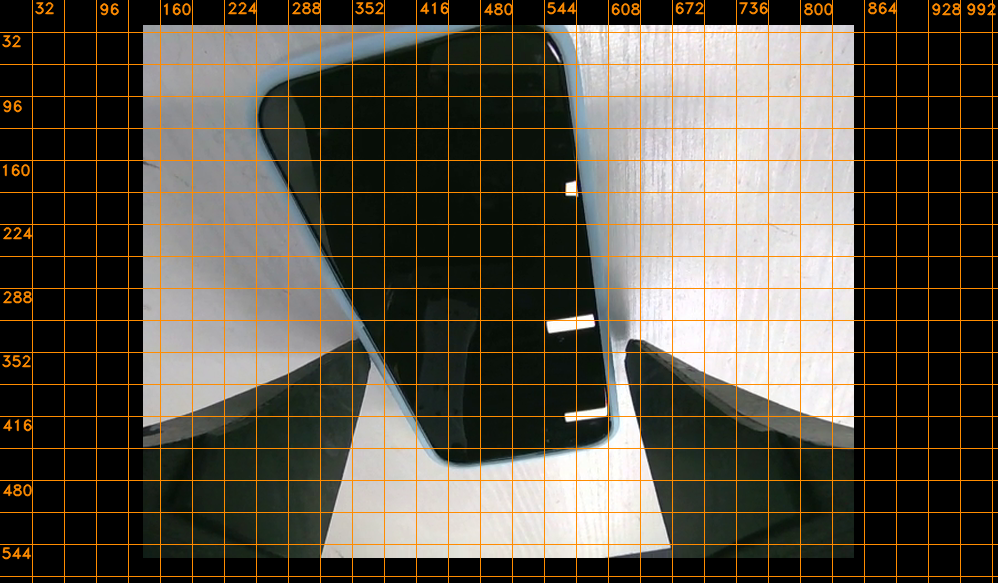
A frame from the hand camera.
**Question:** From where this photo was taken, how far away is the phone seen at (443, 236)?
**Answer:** 11.0 centimetres, roughly.

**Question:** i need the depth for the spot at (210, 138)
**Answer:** 10.2 centimetres.

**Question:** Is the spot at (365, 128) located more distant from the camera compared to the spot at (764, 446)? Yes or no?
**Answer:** Yes.

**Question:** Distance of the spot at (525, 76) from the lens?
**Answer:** Looks like 8.9 centimetres.

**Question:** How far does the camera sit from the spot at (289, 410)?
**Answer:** I'd say 9.4 centimetres.

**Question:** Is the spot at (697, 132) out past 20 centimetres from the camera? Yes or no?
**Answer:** No.

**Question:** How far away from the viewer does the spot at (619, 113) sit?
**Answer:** Around 10.4 centimetres.

